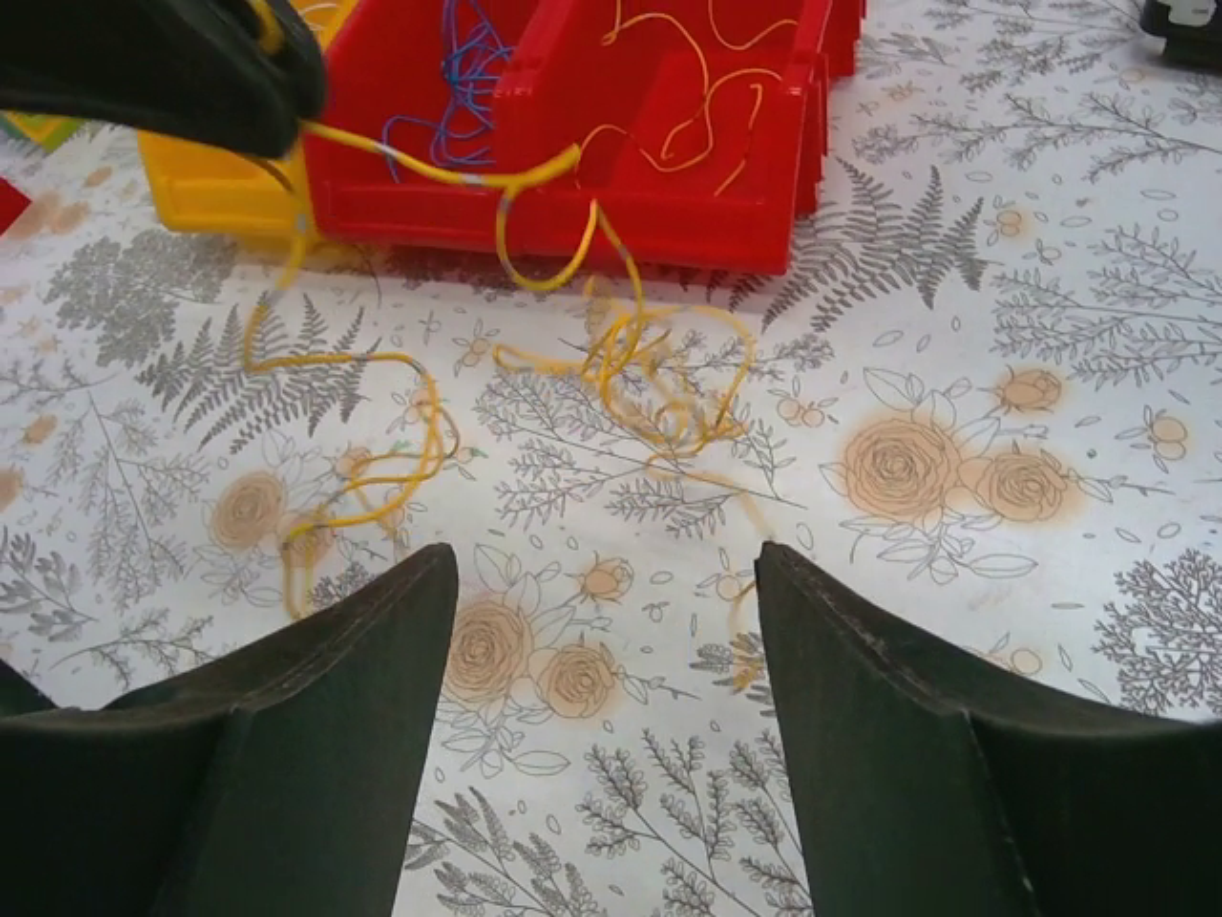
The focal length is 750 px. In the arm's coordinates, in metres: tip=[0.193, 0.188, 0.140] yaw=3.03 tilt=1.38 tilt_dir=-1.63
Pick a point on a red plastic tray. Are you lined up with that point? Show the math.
Red plastic tray: pixel (566, 85)
Where the gripper would land if it went straight down: (714, 694)
Error right in the picture ≈ -0.038 m
Error up in the picture ≈ 0.250 m
Picture right, in the arm's axes = (cos(yaw), sin(yaw)) = (cos(3.03), sin(3.03)) = (-0.994, 0.111)
Picture up, in the arm's axes = (-sin(yaw), cos(yaw)) = (-0.111, -0.994)
Move = error right × picture right + error up × picture up = -0.038 × (-0.994, 0.111) + 0.250 × (-0.111, -0.994) = (0.010, -0.253) m
Target = tip + move = (0.193, 0.188) + (0.010, -0.253) = (0.203, -0.065) m
Distance to move = √(0.010² + (-0.253)²) = 0.253 m
Lined up (within 0.02 m)? 0.253 ≥ 0.02, so no
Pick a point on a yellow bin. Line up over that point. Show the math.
Yellow bin: pixel (205, 190)
Where the gripper would land if it went straight down: (714, 694)
Error right in the picture ≈ -0.255 m
Error up in the picture ≈ 0.273 m
Picture right, in the arm's axes = (cos(yaw), sin(yaw)) = (cos(3.03), sin(3.03)) = (-0.994, 0.111)
Picture up, in the arm's axes = (-sin(yaw), cos(yaw)) = (-0.111, -0.994)
Move = error right × picture right + error up × picture up = -0.255 × (-0.994, 0.111) + 0.273 × (-0.111, -0.994) = (0.223, -0.300) m
Target = tip + move = (0.193, 0.188) + (0.223, -0.300) = (0.416, -0.112) m
Distance to move = √(0.223² + (-0.300)²) = 0.374 m
Already lined up (within 0.02 m)? 0.374 ≥ 0.02, so no
